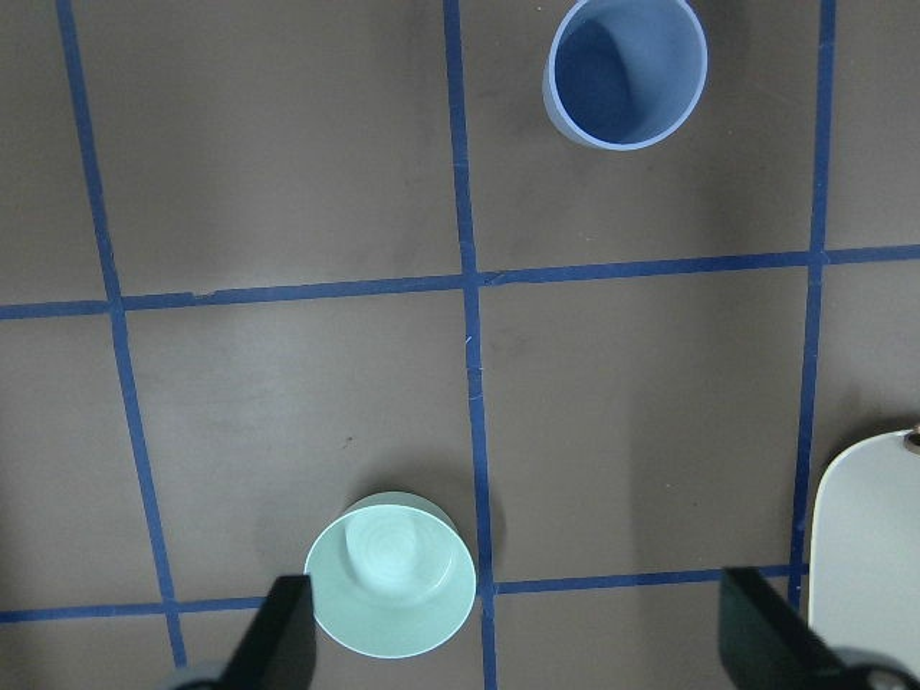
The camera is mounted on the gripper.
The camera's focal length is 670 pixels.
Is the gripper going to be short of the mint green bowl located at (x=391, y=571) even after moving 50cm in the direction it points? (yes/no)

no

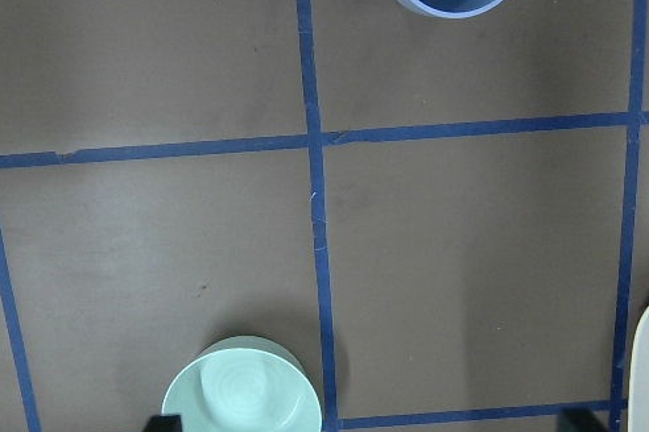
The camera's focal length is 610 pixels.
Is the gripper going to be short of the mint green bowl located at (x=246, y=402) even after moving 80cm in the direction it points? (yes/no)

no

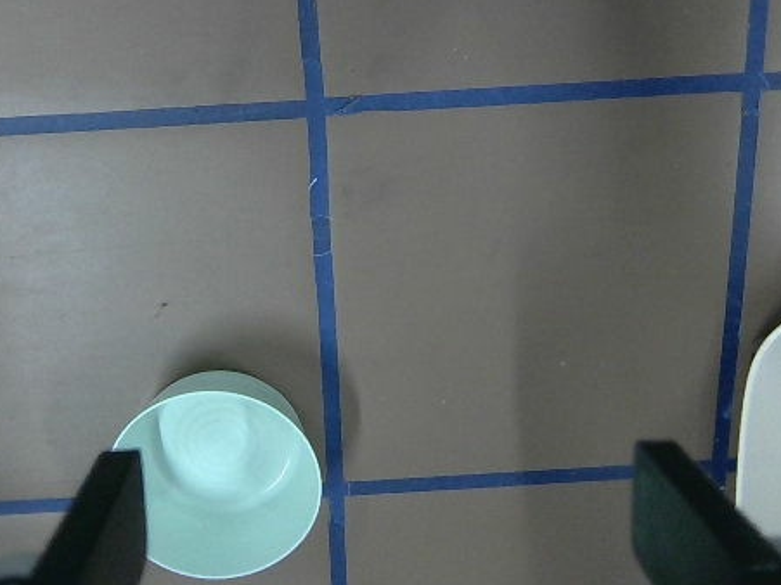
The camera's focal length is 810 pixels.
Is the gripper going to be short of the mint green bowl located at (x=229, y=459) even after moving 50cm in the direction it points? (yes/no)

no

